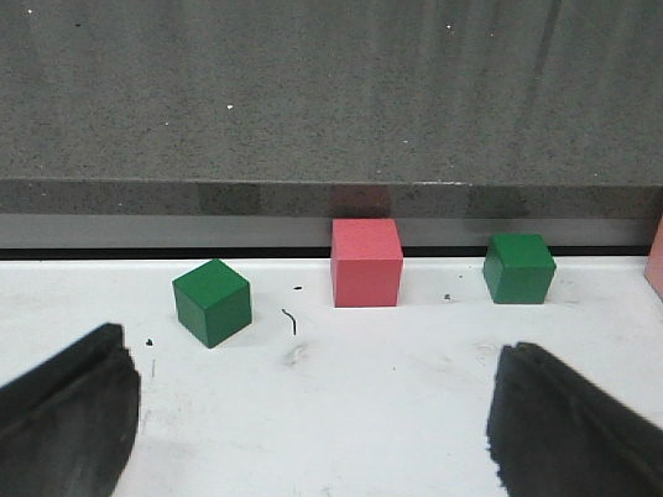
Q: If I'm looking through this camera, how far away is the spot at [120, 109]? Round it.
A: approx. 66cm
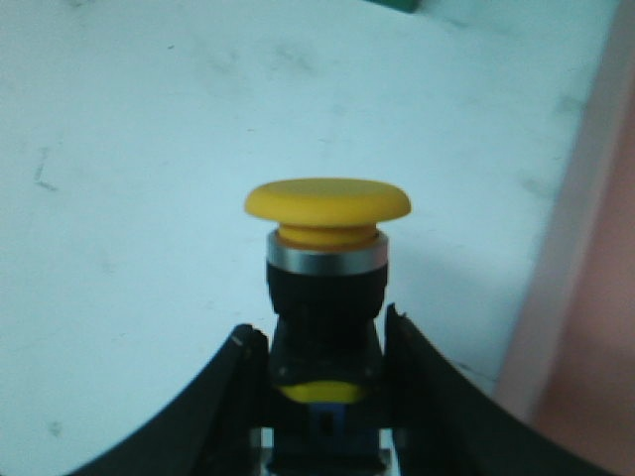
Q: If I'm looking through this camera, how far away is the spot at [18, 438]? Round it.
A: approx. 34cm
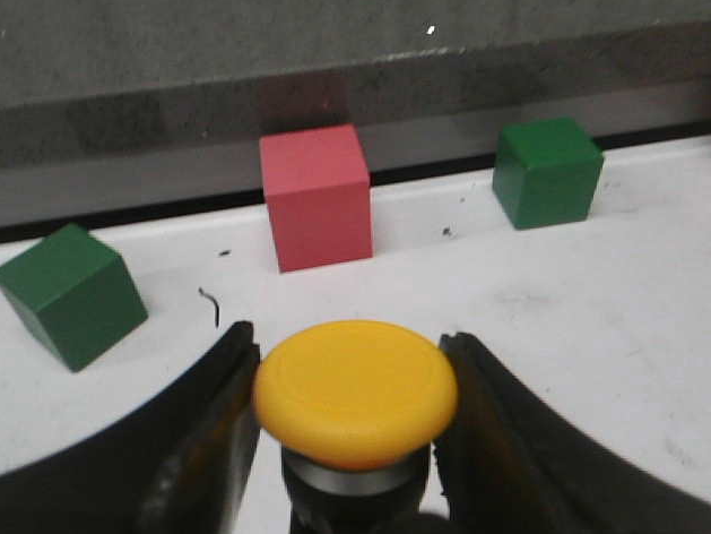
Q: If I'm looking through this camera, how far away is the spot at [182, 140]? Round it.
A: approx. 36cm
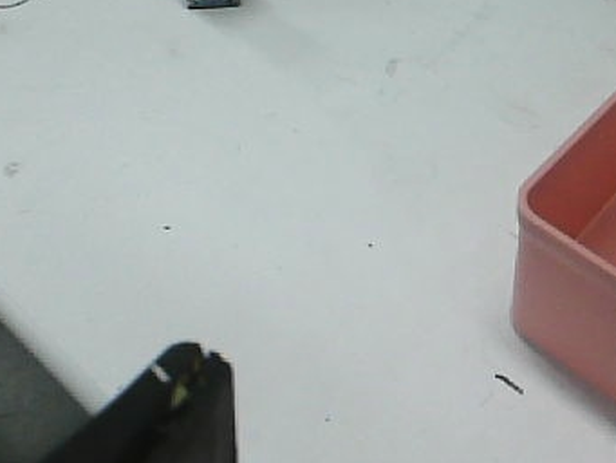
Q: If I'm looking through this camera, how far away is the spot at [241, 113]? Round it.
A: approx. 53cm
